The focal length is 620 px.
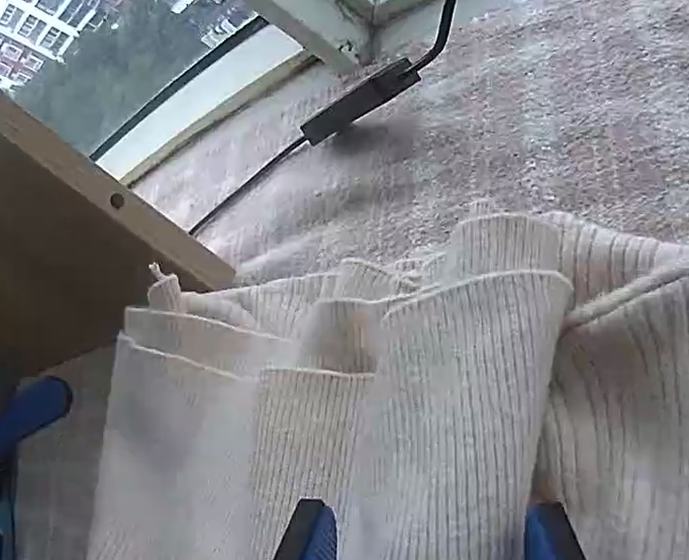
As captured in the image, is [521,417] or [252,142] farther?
[252,142]

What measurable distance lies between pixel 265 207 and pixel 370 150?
0.068 m

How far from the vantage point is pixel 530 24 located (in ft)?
0.753

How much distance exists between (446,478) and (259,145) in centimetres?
25.0

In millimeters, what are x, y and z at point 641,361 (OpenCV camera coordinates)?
(68, 18, 132)

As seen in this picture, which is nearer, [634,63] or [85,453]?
[634,63]

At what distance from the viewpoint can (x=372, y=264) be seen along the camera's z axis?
229 millimetres

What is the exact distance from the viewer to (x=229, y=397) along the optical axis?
229 millimetres

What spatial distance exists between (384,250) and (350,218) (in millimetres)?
28

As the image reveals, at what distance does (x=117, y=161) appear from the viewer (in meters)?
0.467

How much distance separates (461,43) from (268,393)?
16.5 centimetres

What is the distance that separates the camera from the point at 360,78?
0.978 feet

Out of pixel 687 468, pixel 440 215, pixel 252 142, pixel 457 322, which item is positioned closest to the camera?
pixel 687 468

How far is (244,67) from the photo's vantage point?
1.190 feet

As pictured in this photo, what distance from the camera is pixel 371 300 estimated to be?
21.4 centimetres

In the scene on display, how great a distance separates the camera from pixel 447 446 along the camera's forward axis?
13.6 centimetres

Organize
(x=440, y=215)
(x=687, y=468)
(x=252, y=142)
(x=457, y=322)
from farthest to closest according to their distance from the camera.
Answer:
(x=252, y=142) → (x=440, y=215) → (x=457, y=322) → (x=687, y=468)

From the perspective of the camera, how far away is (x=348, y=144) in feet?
0.918

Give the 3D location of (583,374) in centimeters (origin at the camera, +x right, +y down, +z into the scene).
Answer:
(5.7, 2.2, 14.1)

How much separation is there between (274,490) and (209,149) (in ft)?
0.811

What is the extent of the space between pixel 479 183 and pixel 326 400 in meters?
0.092

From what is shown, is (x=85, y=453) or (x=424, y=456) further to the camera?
(x=85, y=453)

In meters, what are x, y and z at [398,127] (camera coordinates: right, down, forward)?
(0.022, -0.065, 0.258)
